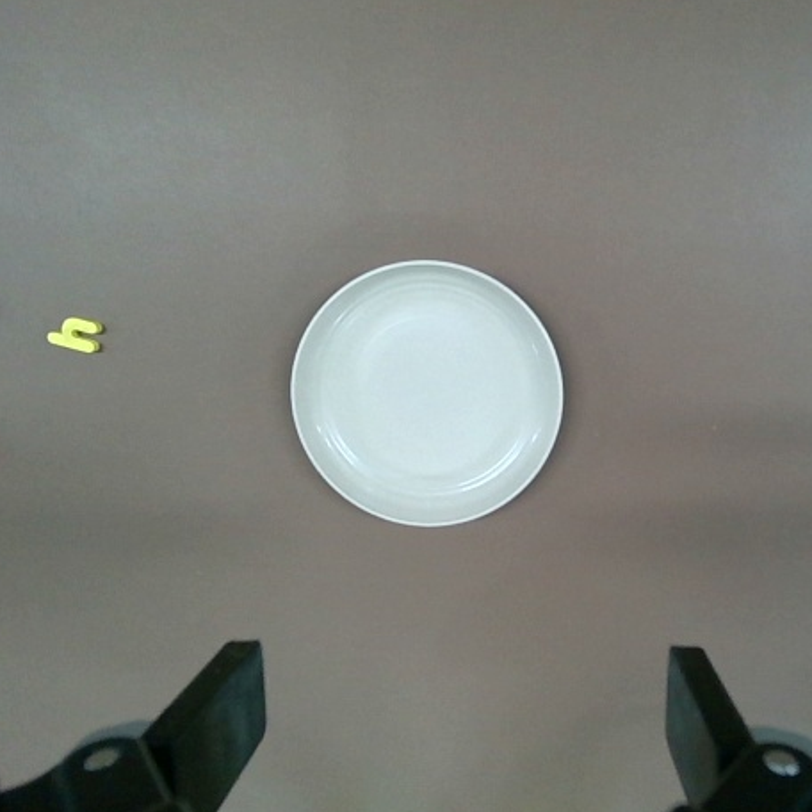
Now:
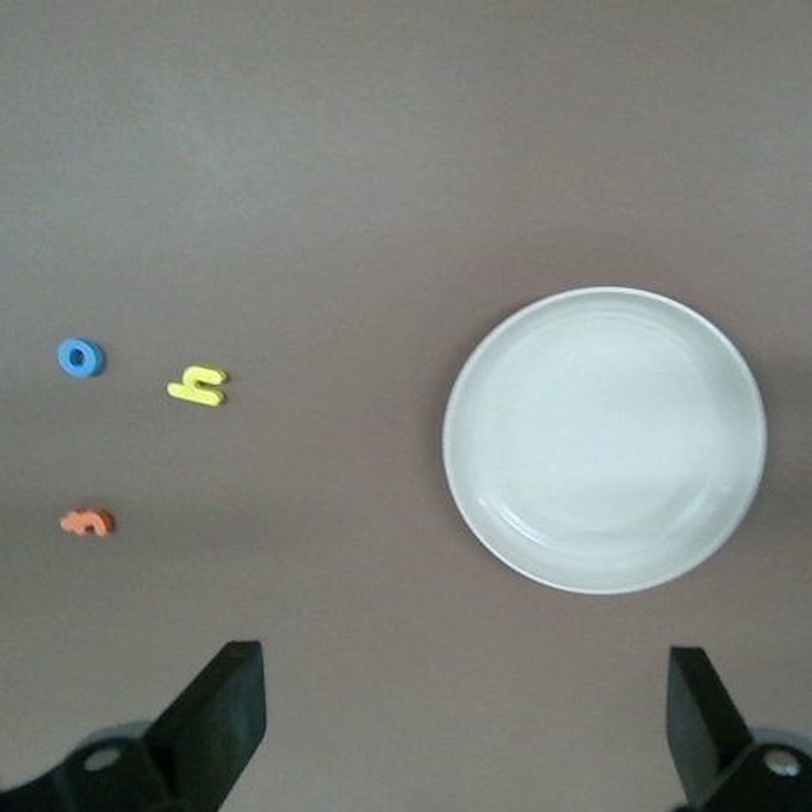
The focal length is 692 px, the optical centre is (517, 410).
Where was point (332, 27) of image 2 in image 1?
[202, 31]
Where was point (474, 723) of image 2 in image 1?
[321, 648]
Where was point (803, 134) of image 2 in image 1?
[596, 144]
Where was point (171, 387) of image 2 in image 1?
[51, 335]
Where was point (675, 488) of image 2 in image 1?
[493, 438]
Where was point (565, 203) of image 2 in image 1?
[400, 191]
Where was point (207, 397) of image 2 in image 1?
[84, 346]
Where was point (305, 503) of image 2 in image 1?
[171, 444]
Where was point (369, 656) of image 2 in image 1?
[227, 585]
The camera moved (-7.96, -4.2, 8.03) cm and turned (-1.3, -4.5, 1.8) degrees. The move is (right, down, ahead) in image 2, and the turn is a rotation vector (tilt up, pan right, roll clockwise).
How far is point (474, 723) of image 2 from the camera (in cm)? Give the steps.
Same point in image 1: (321, 648)
Lens distortion: small
Corrected for the turn = (321, 648) rotated by (1.3, 4.5, -1.8) degrees = (387, 631)
Shift in y = 631 - 723 = -92 px
Pixels from centre = 631 - 410 = 221 px
Depth = (focal length * move down - pixels from centre * move ahead) / shift = (692 * (-4.2) - 221 * 8.03) / (-92) = (-2906.4 - 1774.63) / (-92) = -4681.03 / (-92) = 50.9 cm
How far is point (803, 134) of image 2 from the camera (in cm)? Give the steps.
Same point in image 1: (596, 144)
Lens distortion: small
Corrected for the turn = (596, 144) rotated by (1.3, 4.5, -1.8) degrees = (644, 119)
Shift in x = 644 - 803 = -159 px
Pixels from centre = 644 - 517 = 127 px
Depth = (focal length * move right - pixels from centre * move ahead) / shift = (692 * (-7.96) - 127 * 8.03) / (-159) = (-5508.32 - 1019.81) / (-159) = -6528.13 / (-159) = 41.1 cm
